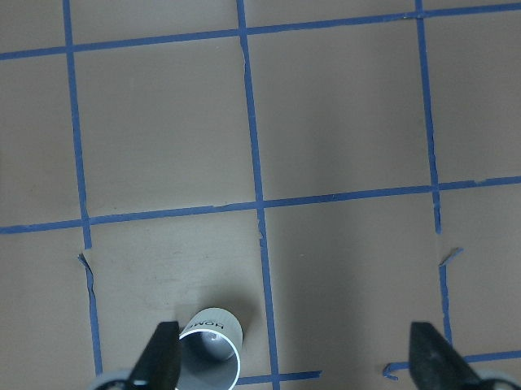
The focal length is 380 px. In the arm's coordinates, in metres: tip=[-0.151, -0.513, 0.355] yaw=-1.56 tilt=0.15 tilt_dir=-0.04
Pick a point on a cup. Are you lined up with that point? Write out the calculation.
Cup: pixel (210, 340)
Spot straight below the gripper: (272, 248)
Offset right in the image ≈ -0.087 m
Offset up in the image ≈ -0.123 m
Image right, in the arm's axes = (cos(yaw), sin(yaw)) = (cos(-1.56), sin(-1.56)) = (0.011, -1.000)
Image up, in the arm's axes = (-sin(yaw), cos(yaw)) = (1.000, 0.011)
Move = offset right × image right + offset up × image up = -0.087 × (0.011, -1.000) + (-0.123) × (1.000, 0.011) = (-0.124, 0.086) m
Goal = tip + move = (-0.151, -0.513) + (-0.124, 0.086) = (-0.275, -0.427) m
Distance to move = √((-0.124)² + 0.086²) = 0.151 m
Lined up (within 0.02 m)? 0.151 ≥ 0.02, so no
